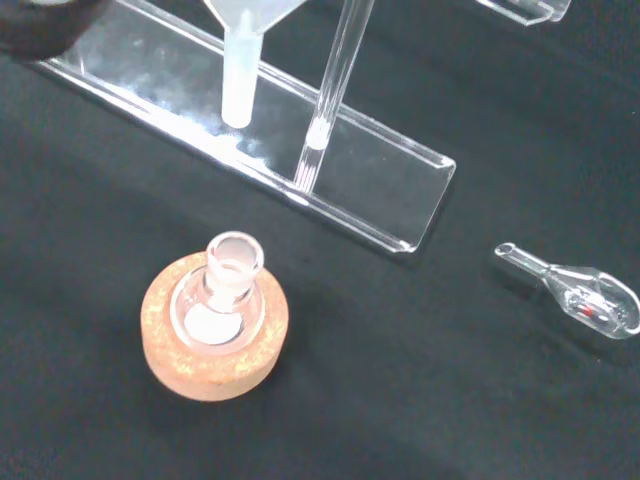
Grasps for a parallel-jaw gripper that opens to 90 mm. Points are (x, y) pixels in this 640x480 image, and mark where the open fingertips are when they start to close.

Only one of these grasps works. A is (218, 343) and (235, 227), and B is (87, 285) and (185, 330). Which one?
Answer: A

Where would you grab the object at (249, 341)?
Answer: [[179, 253], [287, 300]]

